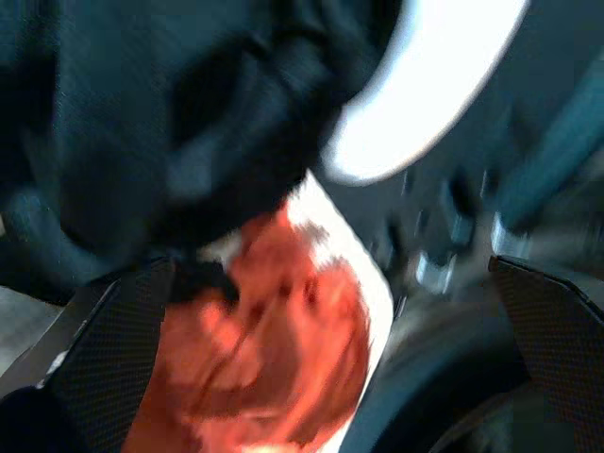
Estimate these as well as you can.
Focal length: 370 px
Please report the distance between the lens and the spot at pixel (x=511, y=290).
[A] 17.9 cm
[B] 10.2 cm
[B]

Find the real distance, not the image one, between the spot at pixel (x=109, y=357) and the spot at pixel (x=337, y=113).
[A] 50.6 cm
[B] 24.7 cm
[B]

Give me the depth of the spot at pixel (x=337, y=113).
[A] 28.2 cm
[B] 48.5 cm
[C] 83.2 cm
[D] 142.7 cm
[A]

Which one is deeper in the image, the spot at pixel (x=139, y=311) or the spot at pixel (x=368, y=31)?
[A] the spot at pixel (x=139, y=311)
[B] the spot at pixel (x=368, y=31)
[B]

depth from camera for the spot at pixel (x=464, y=351)
[A] 22.5 cm
[B] 11.9 cm
[C] 42.4 cm
[A]

Give the depth of the spot at pixel (x=109, y=357) relative to the camera.
[A] 7.2 cm
[B] 3.3 cm
[C] 4.8 cm
[A]

